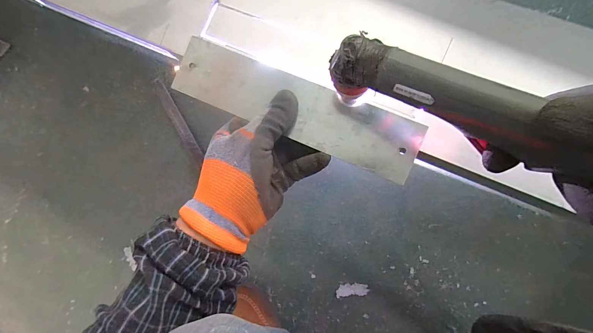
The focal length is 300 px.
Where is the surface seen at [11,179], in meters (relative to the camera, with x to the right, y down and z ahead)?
(-0.563, 0.025, 0.599)

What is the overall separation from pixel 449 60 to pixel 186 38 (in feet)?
0.837

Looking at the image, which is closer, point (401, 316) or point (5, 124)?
point (401, 316)

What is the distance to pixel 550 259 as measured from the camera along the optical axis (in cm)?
47.5

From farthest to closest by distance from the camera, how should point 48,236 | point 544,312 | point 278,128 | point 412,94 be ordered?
point 48,236 → point 544,312 → point 278,128 → point 412,94

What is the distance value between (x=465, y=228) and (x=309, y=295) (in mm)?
279

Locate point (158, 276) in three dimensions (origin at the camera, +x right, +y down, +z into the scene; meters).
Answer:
(-0.102, 0.081, 0.224)

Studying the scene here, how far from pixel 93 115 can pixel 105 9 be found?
327 millimetres

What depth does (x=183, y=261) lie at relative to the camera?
223 mm

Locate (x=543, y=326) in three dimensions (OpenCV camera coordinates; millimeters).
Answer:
(255, 165, 313)

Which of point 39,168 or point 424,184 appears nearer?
point 424,184

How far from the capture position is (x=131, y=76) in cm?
56.3

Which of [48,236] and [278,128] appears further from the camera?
[48,236]

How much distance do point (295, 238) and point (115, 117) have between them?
0.410m

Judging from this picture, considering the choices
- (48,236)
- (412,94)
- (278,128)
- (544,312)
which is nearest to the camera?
(412,94)

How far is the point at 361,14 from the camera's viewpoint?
0.941ft

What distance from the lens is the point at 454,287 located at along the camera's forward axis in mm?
488

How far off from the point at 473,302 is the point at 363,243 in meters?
0.191

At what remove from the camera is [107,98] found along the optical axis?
57.5 centimetres

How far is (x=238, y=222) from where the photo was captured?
25.5 cm

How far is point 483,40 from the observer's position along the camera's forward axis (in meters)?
0.272

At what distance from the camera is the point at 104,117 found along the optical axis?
0.580m

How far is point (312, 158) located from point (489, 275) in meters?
0.395
